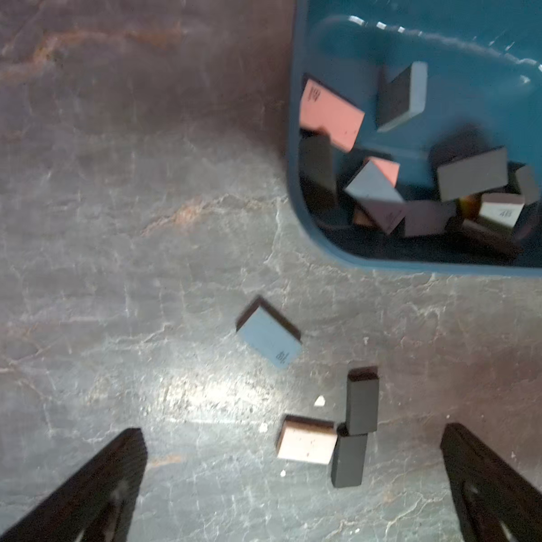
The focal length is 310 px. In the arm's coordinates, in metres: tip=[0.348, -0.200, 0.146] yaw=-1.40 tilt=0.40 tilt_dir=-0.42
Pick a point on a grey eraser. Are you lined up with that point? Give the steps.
Grey eraser: pixel (403, 93)
Spot straight below the gripper: (253, 320)
Error right in the picture: about 0.089 m
Error up in the picture: about 0.136 m
Picture right, in the arm's axes = (cos(yaw), sin(yaw)) = (cos(-1.40), sin(-1.40)) = (0.170, -0.985)
Picture up, in the arm's axes = (-sin(yaw), cos(yaw)) = (0.985, 0.170)
Move = error right * picture right + error up * picture up = 0.089 * (0.170, -0.985) + 0.136 * (0.985, 0.170) = (0.149, -0.065) m
Target = tip + move = (0.348, -0.200) + (0.149, -0.065) = (0.497, -0.265) m
Length of the move = sqrt(0.149^2 + (-0.065)^2) = 0.163 m
Lined up (within 0.02 m)? 0.163 >= 0.02, so no
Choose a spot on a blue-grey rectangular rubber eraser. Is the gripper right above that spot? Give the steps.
Blue-grey rectangular rubber eraser: pixel (261, 332)
Spot straight below the gripper: (253, 320)
Error right in the picture: about 0.006 m
Error up in the picture: about -0.008 m
Picture right, in the arm's axes = (cos(yaw), sin(yaw)) = (cos(-1.40), sin(-1.40)) = (0.170, -0.985)
Picture up, in the arm's axes = (-sin(yaw), cos(yaw)) = (0.985, 0.170)
Move = error right * picture right + error up * picture up = 0.006 * (0.170, -0.985) + (-0.008) * (0.985, 0.170) = (-0.007, -0.007) m
Target = tip + move = (0.348, -0.200) + (-0.007, -0.007) = (0.341, -0.207) m
Length of the move = sqrt((-0.007)^2 + (-0.007)^2) = 0.010 m
Lined up (within 0.02 m)? 0.010 < 0.02, so yes
